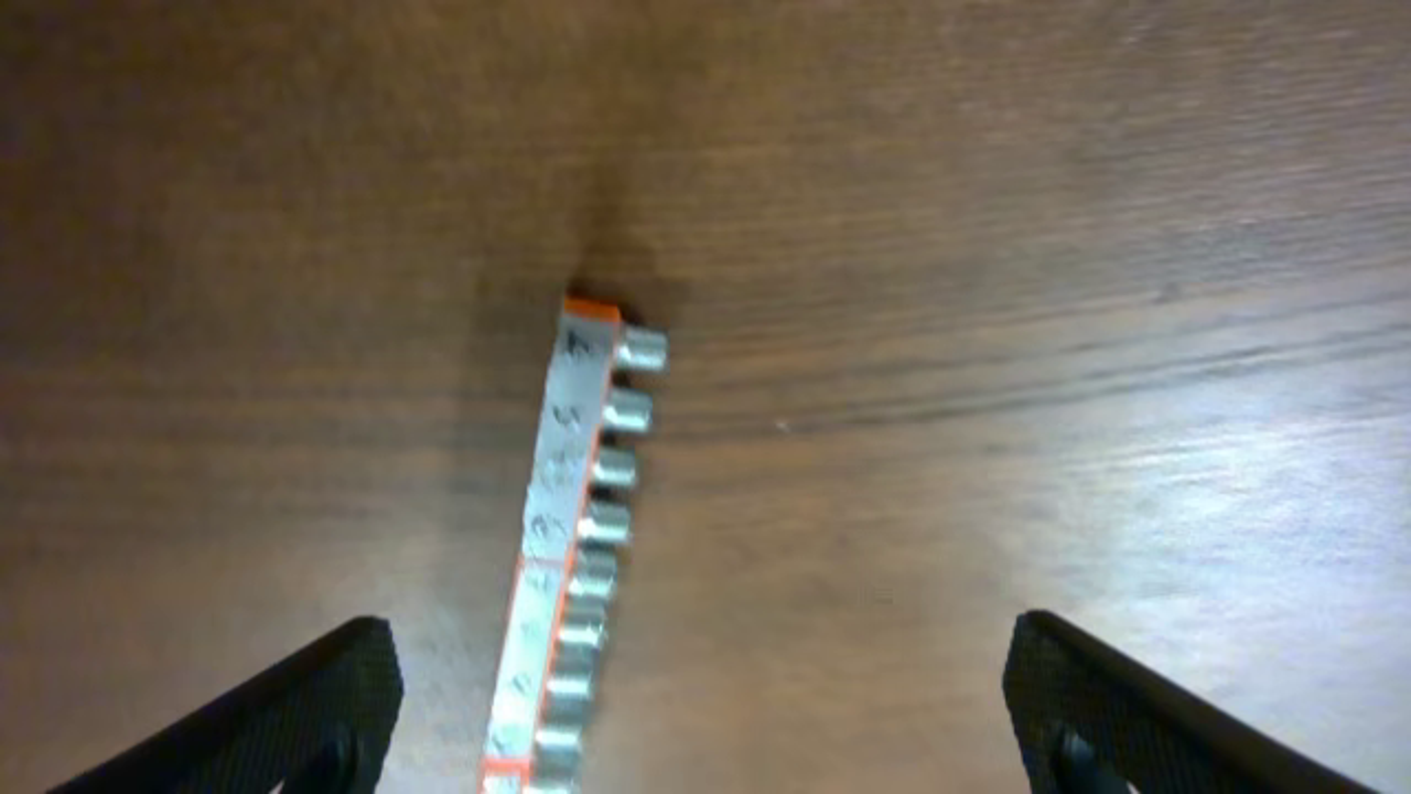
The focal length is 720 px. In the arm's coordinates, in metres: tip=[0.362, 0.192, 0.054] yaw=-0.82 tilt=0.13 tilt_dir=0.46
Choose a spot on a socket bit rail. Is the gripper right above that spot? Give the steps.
Socket bit rail: at (576, 519)
Spot straight below the gripper: (694, 456)
Gap right in the image ≈ -0.025 m
Gap up in the image ≈ -0.007 m
Image right, in the arm's axes = (cos(yaw), sin(yaw)) = (cos(-0.82), sin(-0.82)) = (0.682, -0.731)
Image up, in the arm's axes = (-sin(yaw), cos(yaw)) = (0.731, 0.682)
Move = gap right × image right + gap up × image up = -0.025 × (0.682, -0.731) + (-0.007) × (0.731, 0.682) = (-0.022, 0.014) m
Goal = tip + move = (0.362, 0.192) + (-0.022, 0.014) = (0.340, 0.206) m
Length of the move = √((-0.022)² + 0.014²) = 0.026 m
Lined up (within 0.02 m)? 0.026 ≥ 0.02, so no
